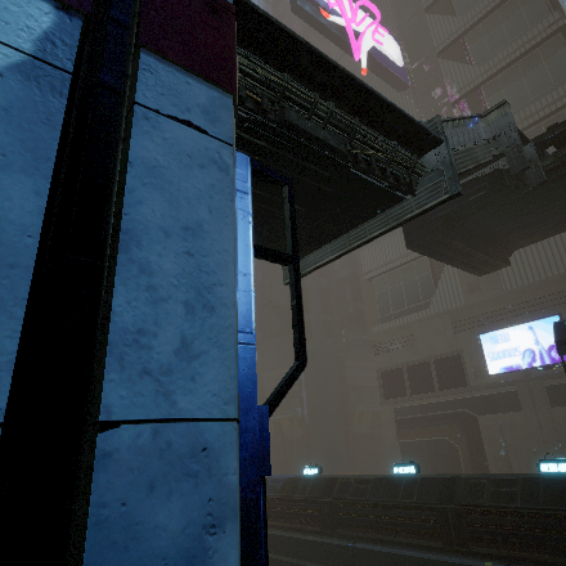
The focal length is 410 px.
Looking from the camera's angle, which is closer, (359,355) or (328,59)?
(328,59)

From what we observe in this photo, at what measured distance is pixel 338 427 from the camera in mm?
39585

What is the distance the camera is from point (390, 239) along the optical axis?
36760 mm

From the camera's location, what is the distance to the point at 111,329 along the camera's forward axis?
218 cm

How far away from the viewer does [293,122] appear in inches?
256

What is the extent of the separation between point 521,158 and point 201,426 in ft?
43.3

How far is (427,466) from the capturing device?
98.7ft

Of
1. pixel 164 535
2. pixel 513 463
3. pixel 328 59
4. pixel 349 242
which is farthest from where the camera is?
pixel 513 463

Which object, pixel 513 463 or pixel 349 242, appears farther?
pixel 513 463

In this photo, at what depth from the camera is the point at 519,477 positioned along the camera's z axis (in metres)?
12.7

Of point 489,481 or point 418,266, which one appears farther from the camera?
point 418,266

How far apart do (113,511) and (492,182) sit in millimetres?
15457

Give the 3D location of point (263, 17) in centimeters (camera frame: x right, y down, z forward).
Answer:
(-27, -371, 565)

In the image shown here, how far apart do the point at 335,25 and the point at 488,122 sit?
84.5 ft

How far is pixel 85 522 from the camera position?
1.87 metres

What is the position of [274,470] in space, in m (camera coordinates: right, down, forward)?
(-0.77, 19.36, 43.41)

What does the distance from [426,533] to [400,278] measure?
2387 centimetres

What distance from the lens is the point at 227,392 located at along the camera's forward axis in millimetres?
2463

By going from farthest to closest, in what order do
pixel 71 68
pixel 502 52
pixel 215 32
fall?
pixel 502 52 > pixel 215 32 > pixel 71 68

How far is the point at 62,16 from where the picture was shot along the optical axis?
8.58 feet

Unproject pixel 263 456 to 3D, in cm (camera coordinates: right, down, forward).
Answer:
(-13, 116, 281)

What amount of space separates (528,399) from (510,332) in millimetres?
4258

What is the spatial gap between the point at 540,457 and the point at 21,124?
29906 mm
